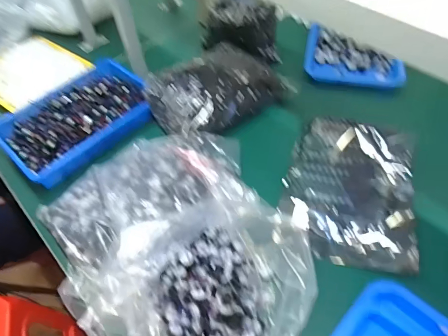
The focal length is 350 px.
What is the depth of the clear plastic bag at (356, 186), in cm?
73.0
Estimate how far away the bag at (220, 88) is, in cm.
89.2
